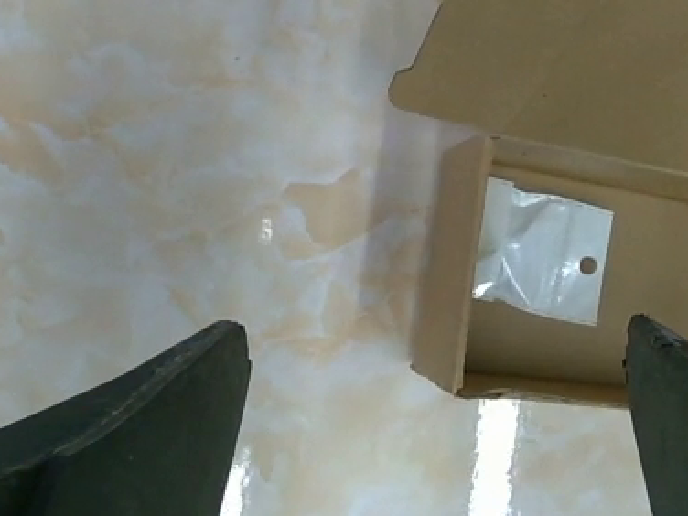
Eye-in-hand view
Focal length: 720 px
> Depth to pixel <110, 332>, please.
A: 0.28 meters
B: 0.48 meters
A
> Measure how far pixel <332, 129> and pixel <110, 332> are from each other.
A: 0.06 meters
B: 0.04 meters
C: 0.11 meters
C
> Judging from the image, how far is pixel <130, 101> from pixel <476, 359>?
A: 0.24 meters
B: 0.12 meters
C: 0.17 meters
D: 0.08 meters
C
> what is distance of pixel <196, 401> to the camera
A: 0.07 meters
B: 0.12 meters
B
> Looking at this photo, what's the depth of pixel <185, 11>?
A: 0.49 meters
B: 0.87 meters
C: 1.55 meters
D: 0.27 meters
D
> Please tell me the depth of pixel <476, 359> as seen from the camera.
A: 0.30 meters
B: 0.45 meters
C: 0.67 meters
A
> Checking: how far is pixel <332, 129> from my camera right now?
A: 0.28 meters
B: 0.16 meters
A
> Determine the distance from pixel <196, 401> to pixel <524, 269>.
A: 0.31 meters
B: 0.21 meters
B
